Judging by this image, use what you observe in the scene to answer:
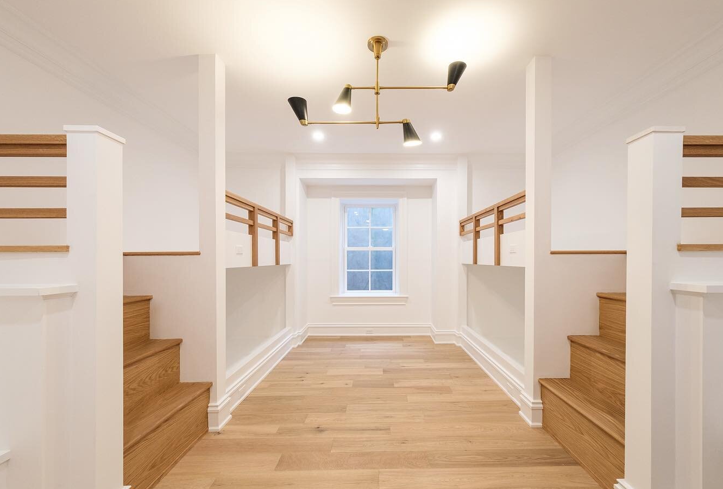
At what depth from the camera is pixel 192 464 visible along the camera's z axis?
174 cm

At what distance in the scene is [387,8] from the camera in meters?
1.79

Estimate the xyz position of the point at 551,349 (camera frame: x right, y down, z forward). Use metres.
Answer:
(1.25, 0.70, 2.10)

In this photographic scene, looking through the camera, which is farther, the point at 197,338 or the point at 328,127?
the point at 328,127

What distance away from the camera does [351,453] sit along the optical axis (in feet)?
5.87

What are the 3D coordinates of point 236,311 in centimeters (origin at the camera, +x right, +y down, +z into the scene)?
(-162, 88, 428)

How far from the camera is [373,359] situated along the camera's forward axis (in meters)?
3.55

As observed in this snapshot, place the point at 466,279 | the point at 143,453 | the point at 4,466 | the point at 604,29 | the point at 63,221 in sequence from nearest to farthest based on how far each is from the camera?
1. the point at 4,466
2. the point at 143,453
3. the point at 604,29
4. the point at 63,221
5. the point at 466,279

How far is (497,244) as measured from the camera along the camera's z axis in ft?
9.18

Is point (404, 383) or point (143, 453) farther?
point (404, 383)

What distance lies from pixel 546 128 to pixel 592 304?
47.4 inches

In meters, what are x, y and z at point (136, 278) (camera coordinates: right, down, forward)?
(-1.44, 0.22, 2.14)

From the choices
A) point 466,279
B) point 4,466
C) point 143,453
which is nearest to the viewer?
point 4,466

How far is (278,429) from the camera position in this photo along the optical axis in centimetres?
208

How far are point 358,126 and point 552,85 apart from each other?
5.80 feet

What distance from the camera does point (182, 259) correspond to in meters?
2.13

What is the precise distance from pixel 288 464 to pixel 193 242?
3.06 metres

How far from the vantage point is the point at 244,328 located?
4.28 meters

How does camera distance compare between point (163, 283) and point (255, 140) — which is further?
point (255, 140)

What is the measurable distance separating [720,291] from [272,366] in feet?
10.8

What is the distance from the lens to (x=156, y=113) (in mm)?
3096

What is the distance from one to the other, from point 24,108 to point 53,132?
0.19 metres

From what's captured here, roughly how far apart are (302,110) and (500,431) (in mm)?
2388
